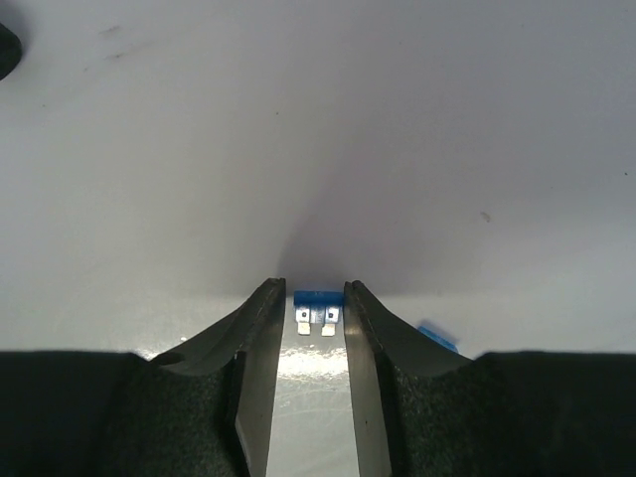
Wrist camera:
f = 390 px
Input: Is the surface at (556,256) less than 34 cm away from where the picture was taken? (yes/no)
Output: yes
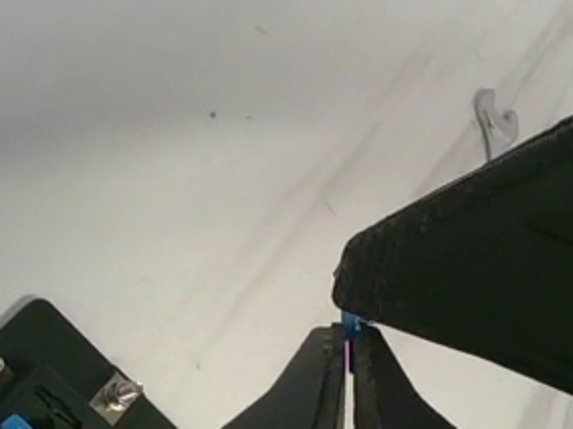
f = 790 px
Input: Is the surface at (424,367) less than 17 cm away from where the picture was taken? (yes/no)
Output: no
